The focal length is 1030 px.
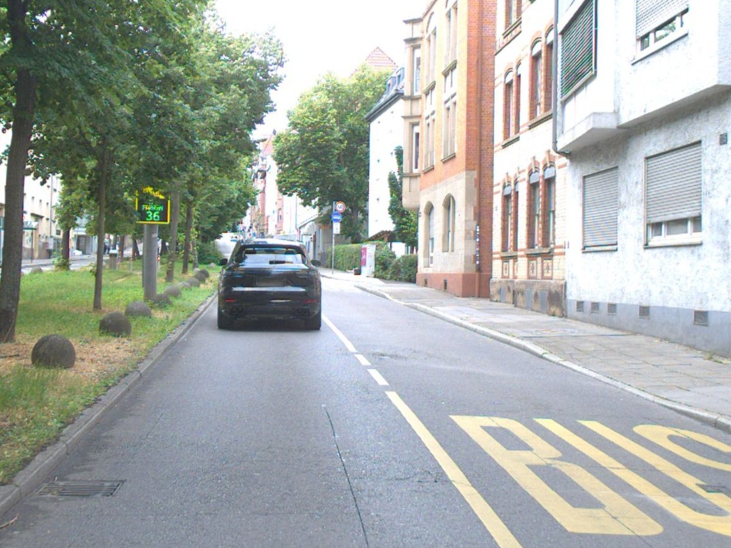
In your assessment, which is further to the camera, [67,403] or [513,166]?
[513,166]

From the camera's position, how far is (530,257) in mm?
26948

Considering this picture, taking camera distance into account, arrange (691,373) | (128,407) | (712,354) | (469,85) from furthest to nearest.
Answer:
(469,85) > (712,354) > (691,373) > (128,407)

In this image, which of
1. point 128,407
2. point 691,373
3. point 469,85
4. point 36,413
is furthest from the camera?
point 469,85

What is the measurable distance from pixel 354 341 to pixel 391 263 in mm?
41445

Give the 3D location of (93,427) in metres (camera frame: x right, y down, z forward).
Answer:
(-2.25, 1.21, 8.49)

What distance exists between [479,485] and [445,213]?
106 ft

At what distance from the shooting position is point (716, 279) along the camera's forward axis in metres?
16.0

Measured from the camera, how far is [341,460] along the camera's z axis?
7616mm

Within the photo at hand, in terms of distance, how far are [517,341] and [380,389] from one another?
712 cm

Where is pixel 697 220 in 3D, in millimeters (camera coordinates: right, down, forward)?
(5364, -831, 16971)

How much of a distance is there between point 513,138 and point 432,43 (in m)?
13.7

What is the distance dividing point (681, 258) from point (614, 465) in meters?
10.2

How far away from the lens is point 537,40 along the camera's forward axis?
1047 inches

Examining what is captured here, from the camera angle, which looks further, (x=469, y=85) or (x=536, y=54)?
(x=469, y=85)

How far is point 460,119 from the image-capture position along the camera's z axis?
3633cm

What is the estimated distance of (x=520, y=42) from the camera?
29.3 metres

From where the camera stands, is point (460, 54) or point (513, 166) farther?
point (460, 54)

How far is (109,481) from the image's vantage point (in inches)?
272

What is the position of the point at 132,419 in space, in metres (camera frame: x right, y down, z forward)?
(-2.10, 1.25, 9.28)

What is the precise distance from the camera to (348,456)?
777 cm

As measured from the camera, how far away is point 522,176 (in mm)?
27814

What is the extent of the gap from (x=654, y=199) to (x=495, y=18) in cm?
1818
